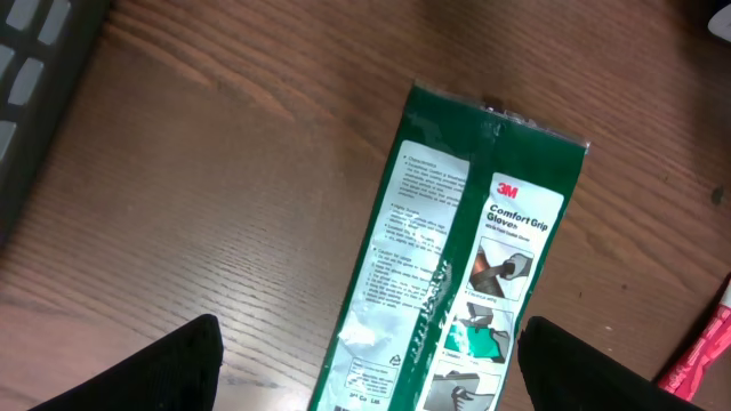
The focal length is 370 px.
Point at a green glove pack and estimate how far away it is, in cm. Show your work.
Location: (481, 175)
Edge pixels: (361, 246), (527, 299)
Span in pixels = sqrt((527 - 361)^2 + (299 - 246)^2) = 174 px
Physical span ≈ 13.3 cm
Depth = focal length * physical span / span in pixels = 370 * 13.3 / 174 = 28.3 cm
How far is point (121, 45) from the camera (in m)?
0.248
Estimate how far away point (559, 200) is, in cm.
27.3
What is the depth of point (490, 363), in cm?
27.1
